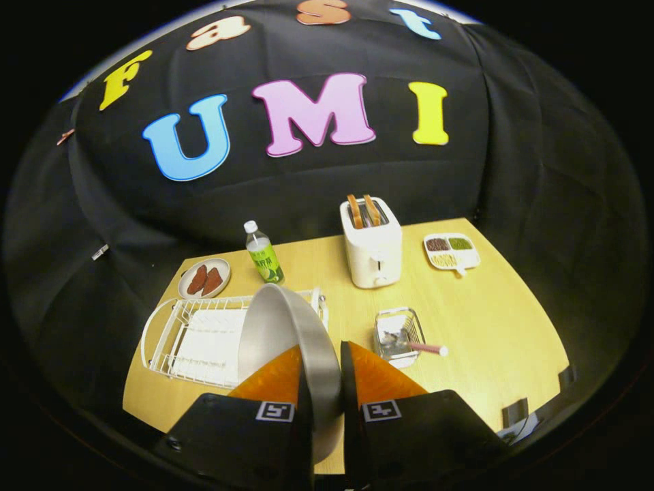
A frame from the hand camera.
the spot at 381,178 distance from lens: 72.9 cm
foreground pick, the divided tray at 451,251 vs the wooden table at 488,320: the wooden table
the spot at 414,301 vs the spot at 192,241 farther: the spot at 192,241
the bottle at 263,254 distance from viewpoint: 52.1 cm
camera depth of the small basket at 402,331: 38.6 cm
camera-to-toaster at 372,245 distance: 45.1 cm
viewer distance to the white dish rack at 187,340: 44.5 cm
